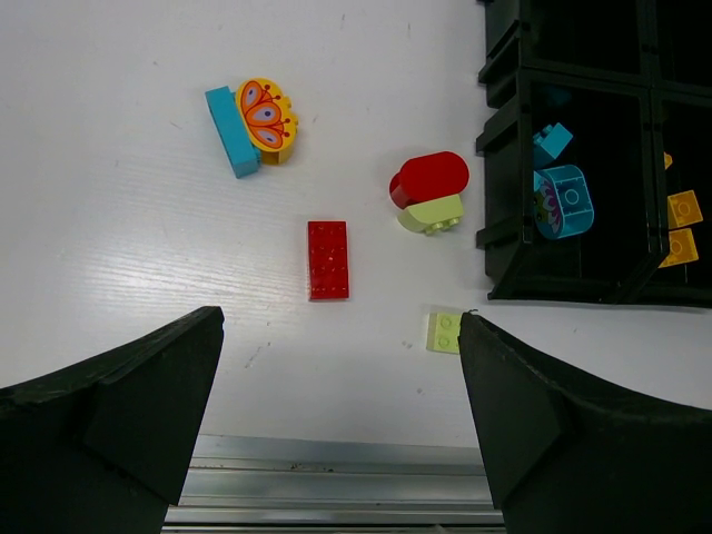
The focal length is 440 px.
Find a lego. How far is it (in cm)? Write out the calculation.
Location: (325, 234)
Opposite edges: (326, 222), (329, 298)
Span in pixels = sqrt((329 - 326)**2 + (298 - 222)**2) = 76 px
True span ~ 6.2 cm
Depth = focal length * true span / span in pixels = 440 * 6.2 / 76 = 35.9 cm
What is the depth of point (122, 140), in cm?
35.1
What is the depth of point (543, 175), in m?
0.379
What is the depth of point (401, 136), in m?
0.397
